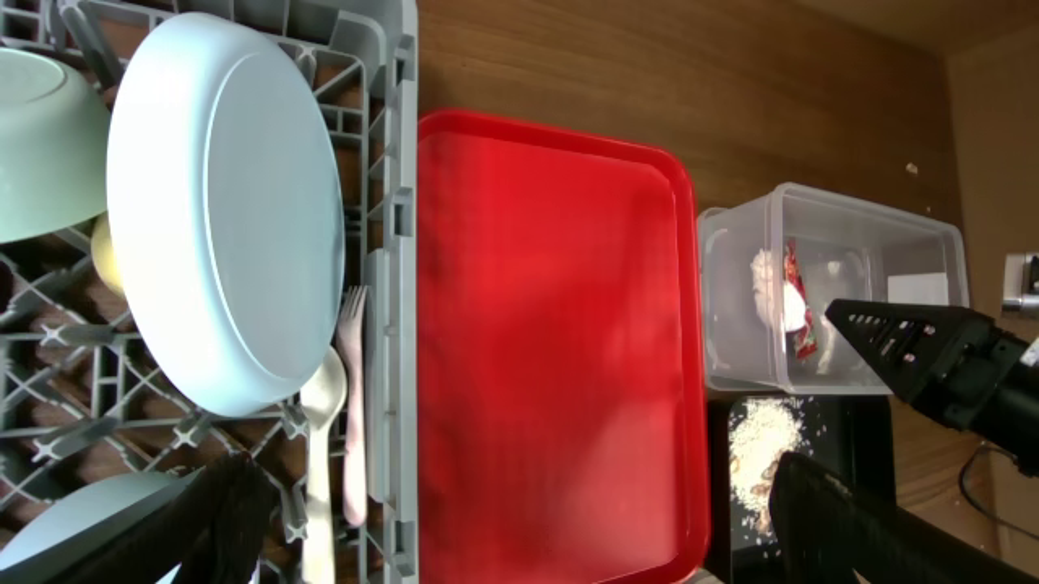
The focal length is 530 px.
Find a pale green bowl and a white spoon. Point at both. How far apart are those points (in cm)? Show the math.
Pale green bowl: at (39, 120), depth ≈ 21.7 cm
White spoon: at (319, 425), depth ≈ 33.2 cm
Gap in the image plane ≈ 17.2 cm
Depth gap = 33.2 - 21.7 = 11.5 cm
Straight-line distance = √(gap in the image plane² + depth gap²) = √(17.2² + 11.5²) = 20.7 cm
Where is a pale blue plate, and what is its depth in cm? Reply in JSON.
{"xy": [228, 211], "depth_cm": 19.3}
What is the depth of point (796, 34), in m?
0.64
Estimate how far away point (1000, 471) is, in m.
0.75
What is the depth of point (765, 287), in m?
0.45
